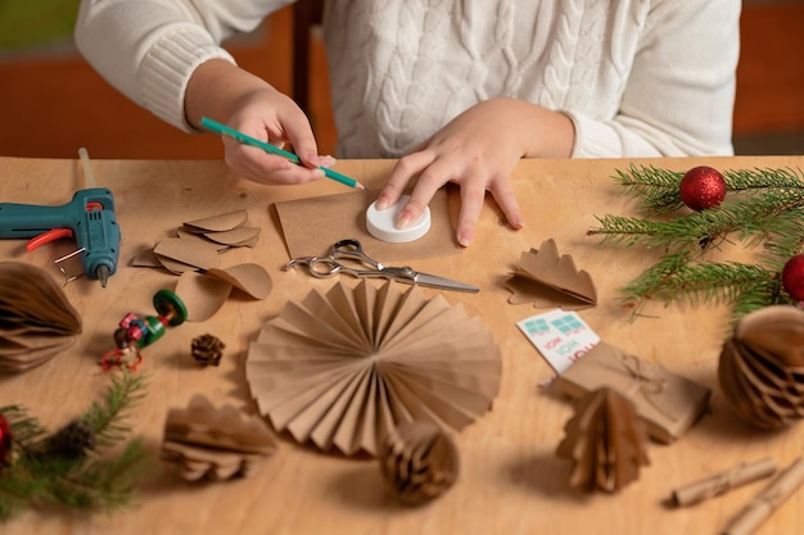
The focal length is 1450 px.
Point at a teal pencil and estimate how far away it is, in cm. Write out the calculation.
Location: (272, 150)
Endpoints: (201, 121), (365, 187)
Size in the image = √((365 − 201)² + (187 − 121)²) = 177 px
Physical size ≈ 16.4 cm
Depth = focal length × physical size ÷ size in the image = 1450 × 16.4 ÷ 177 = 134.4 cm
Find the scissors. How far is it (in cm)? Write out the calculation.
Location: (370, 267)
Endpoints: (288, 262), (478, 288)
Size in the image = √((478 − 288)² + (288 − 262)²) = 192 px
Physical size ≈ 17.4 cm
Depth = focal length × physical size ÷ size in the image = 1450 × 17.4 ÷ 192 = 131.4 cm
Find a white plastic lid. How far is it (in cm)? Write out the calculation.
Location: (388, 223)
Endpoints: (366, 221), (429, 226)
Size in the image = √((429 − 366)² + (226 − 221)²) = 63 px
Physical size ≈ 5.9 cm
Depth = focal length × physical size ÷ size in the image = 1450 × 5.9 ÷ 63 = 135.8 cm
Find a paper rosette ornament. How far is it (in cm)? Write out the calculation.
Location: (371, 365)
Endpoints: (245, 372), (500, 359)
Size in the image = √((500 − 245)² + (372 − 359)²) = 255 px
Physical size ≈ 20.9 cm
Depth = focal length × physical size ÷ size in the image = 1450 × 20.9 ÷ 255 = 118.8 cm
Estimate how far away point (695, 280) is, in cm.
128.3
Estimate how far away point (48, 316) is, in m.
1.20
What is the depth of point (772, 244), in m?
1.33
